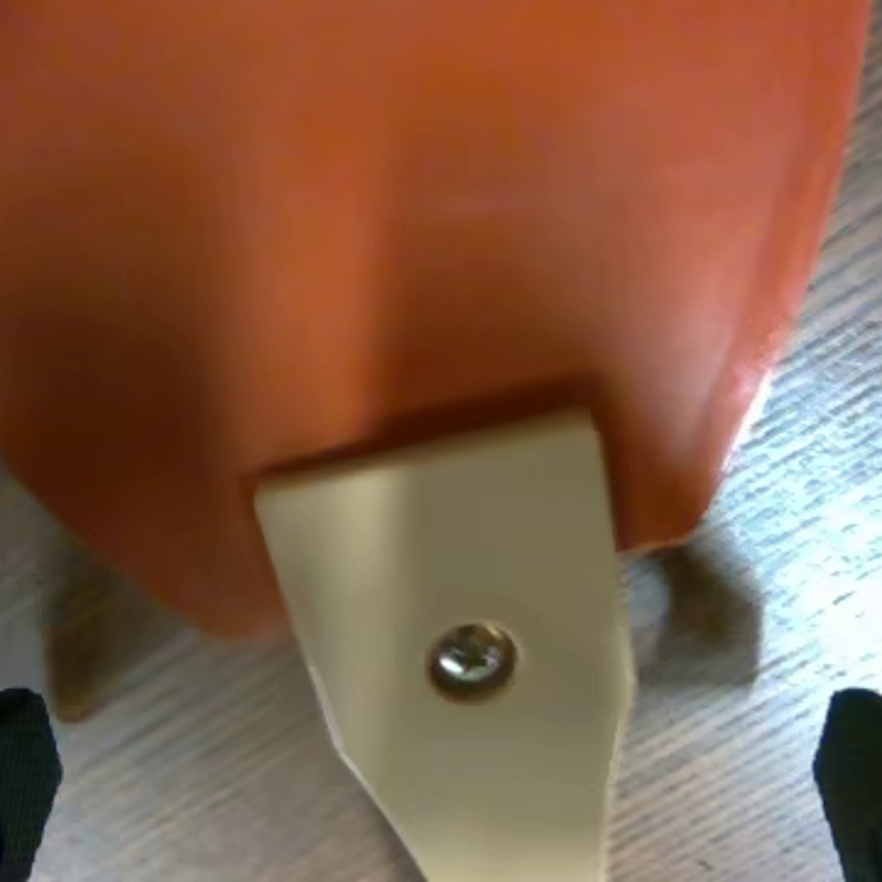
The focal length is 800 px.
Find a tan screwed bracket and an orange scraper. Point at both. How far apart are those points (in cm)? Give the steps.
Tan screwed bracket: pixel (442, 537), depth ≈ 7.9 cm
Orange scraper: pixel (331, 268), depth ≈ 7.8 cm
Gap across the image ≈ 2.9 cm
Depth gap = 7.9 − 7.8 = 0.1 cm
Distance = √(gap across the image² + depth gap²) = √(2.9² + 0.1²) = 2.9 cm
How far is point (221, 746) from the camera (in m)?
0.103
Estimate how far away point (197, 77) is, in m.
0.073
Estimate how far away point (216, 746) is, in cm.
10.3
